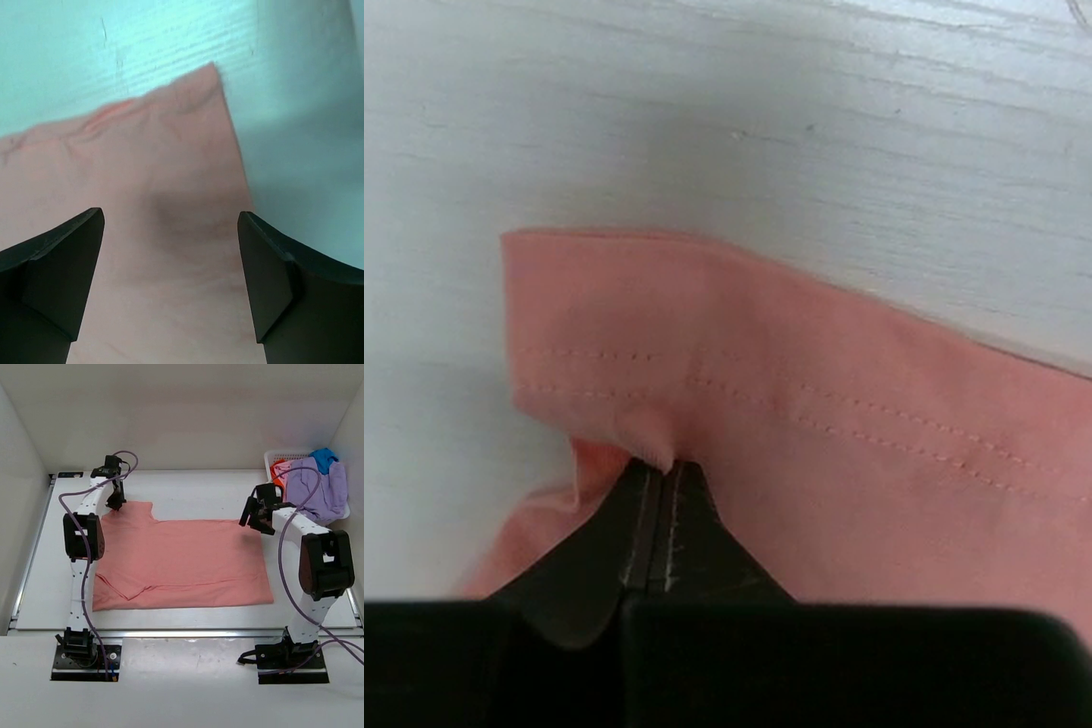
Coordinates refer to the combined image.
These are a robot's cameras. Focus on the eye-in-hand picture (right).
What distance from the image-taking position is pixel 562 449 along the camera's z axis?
0.146m

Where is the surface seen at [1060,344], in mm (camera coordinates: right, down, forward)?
(57, -3, 133)

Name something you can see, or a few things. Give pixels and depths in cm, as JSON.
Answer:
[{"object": "pink shirt", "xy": [920, 462], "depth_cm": 14.1}]

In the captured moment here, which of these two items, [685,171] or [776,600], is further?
[685,171]

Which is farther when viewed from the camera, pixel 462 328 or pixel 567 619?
pixel 462 328

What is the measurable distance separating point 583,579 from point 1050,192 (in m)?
0.094

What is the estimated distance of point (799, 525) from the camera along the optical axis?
0.147 metres

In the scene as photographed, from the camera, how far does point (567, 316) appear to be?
134 mm

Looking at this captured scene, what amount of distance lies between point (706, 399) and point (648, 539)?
0.045m

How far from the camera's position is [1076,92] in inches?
4.61

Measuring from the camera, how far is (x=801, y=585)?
0.152m

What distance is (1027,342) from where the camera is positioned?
133mm

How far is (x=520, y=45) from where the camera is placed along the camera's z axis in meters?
0.116

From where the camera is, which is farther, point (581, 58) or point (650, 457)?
point (650, 457)

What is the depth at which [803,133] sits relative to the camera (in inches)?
4.74

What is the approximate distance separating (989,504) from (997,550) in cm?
1.1

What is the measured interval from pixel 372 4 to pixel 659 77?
0.150 feet

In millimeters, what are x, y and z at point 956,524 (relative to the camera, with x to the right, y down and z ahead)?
(44, 31, 145)
